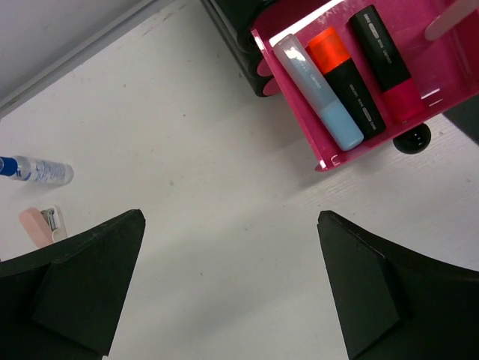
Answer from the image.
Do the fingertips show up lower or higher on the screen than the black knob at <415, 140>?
lower
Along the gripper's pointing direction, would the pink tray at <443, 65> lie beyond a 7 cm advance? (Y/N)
Y
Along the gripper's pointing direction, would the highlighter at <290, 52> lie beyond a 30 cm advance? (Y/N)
N
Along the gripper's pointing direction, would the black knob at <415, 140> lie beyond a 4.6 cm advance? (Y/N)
Y
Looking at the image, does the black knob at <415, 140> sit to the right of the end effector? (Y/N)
Y
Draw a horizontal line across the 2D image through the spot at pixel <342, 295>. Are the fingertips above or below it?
above
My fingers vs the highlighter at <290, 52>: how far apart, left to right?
right 4.8 cm
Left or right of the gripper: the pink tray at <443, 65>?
right
